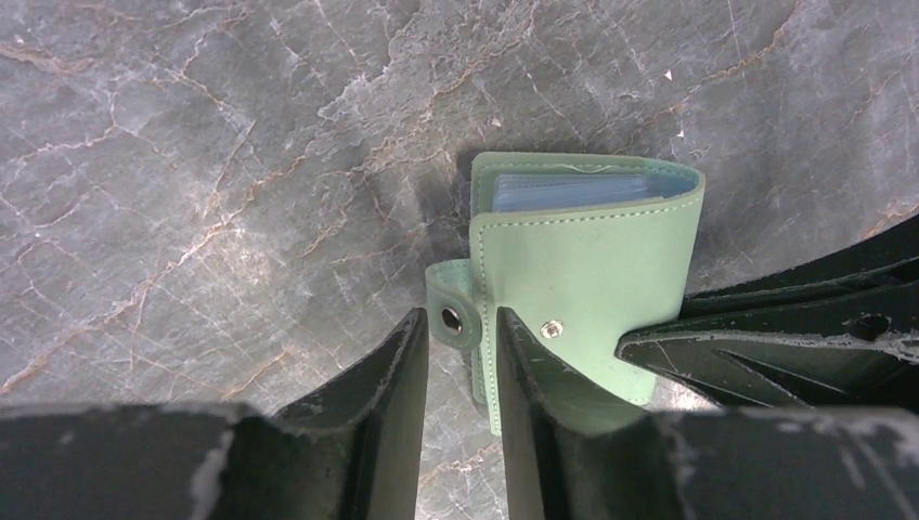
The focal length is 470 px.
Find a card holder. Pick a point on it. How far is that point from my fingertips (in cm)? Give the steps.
Where the fingertips would meet: pixel (460, 320), depth ≈ 14.9 cm
Card holder: pixel (585, 222), depth ≈ 14.0 cm
Ahead = object depth − fingertip depth = 14.0 − 14.9 = -0.9 cm
Right of the fingertips ≈ 3.8 cm
Down from the fingertips ≈ -3.0 cm
Distance = √(ahead² + right² + down²) = √((-0.9)² + 3.8² + (-3.0)²) = 4.9 cm
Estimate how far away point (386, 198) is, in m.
0.168
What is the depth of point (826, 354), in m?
0.143
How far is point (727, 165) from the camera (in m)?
0.199
